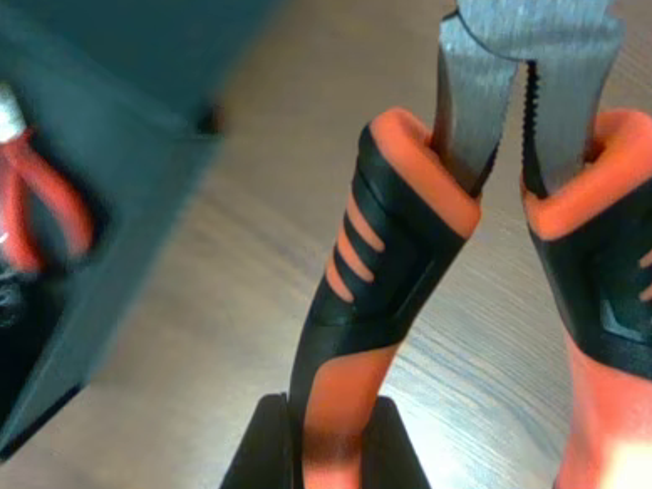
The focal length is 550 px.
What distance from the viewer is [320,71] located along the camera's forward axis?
0.965ft

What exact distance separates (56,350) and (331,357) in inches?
8.53

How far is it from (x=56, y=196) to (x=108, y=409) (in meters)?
0.137

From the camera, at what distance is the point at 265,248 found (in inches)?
12.45

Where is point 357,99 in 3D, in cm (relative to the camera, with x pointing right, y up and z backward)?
(1.8, 8.0, -29.6)

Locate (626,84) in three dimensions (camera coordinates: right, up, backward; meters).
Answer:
(0.162, 0.086, -0.288)

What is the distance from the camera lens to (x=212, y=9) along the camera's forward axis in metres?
0.234

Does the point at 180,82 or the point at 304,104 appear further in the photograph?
the point at 304,104

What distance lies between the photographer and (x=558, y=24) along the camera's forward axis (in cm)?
6.6

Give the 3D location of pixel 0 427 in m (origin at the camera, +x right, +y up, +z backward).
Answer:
(-0.162, -0.092, -0.273)

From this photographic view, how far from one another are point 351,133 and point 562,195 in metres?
0.233

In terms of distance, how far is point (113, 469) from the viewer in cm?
35.2

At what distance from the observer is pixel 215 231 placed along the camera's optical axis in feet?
1.036

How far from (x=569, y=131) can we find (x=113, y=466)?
36.2 cm

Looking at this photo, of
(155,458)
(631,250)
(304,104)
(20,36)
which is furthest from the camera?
(155,458)

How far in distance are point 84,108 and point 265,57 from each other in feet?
0.348

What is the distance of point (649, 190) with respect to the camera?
0.070 metres

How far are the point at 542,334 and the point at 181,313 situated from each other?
21.3cm

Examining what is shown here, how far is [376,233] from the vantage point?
0.246ft

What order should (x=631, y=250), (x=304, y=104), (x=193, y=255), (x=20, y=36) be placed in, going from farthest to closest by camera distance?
(x=193, y=255) > (x=304, y=104) > (x=20, y=36) > (x=631, y=250)

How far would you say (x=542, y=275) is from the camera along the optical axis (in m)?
0.312

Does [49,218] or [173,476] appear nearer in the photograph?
[49,218]

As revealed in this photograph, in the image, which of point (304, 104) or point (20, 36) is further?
point (304, 104)
